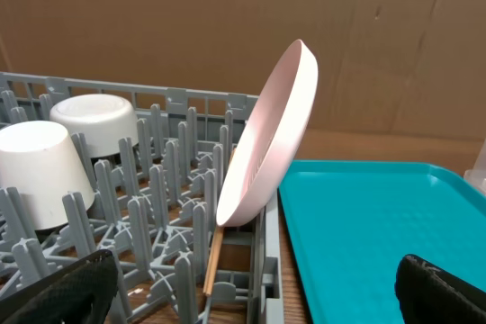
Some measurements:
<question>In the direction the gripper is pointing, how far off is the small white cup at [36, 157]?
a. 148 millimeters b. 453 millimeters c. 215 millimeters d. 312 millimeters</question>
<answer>a</answer>
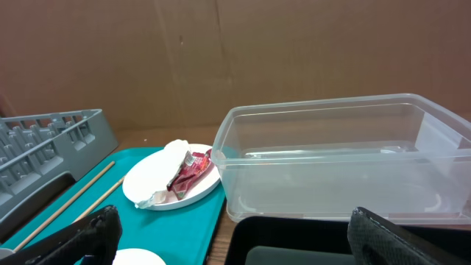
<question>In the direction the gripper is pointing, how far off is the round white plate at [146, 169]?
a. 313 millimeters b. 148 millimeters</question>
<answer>a</answer>
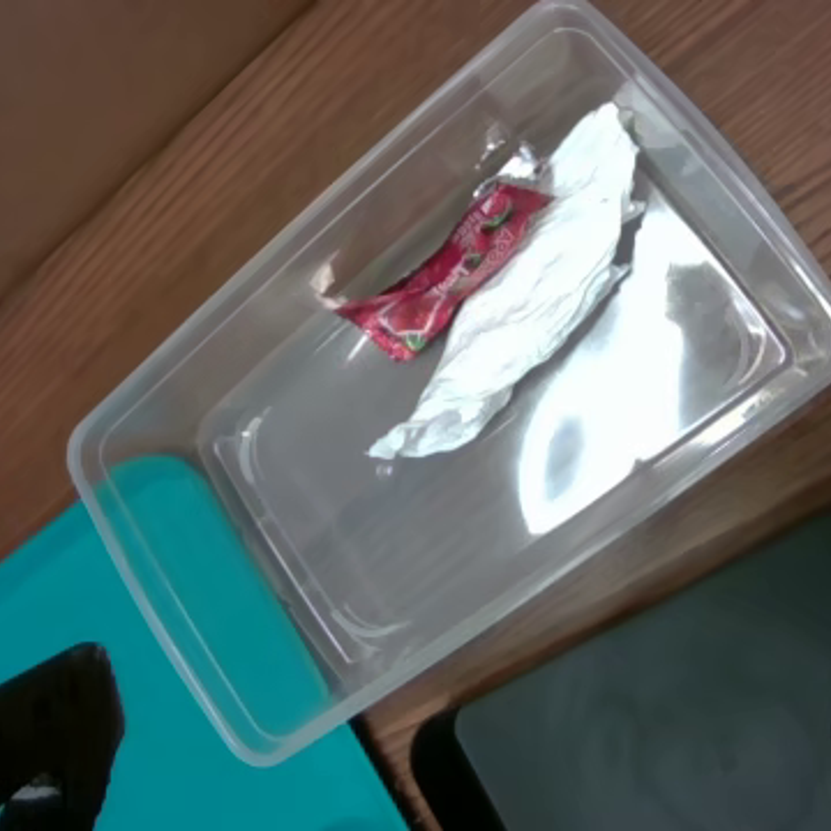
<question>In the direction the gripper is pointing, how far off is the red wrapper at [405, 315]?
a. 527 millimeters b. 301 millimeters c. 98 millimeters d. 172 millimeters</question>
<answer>b</answer>
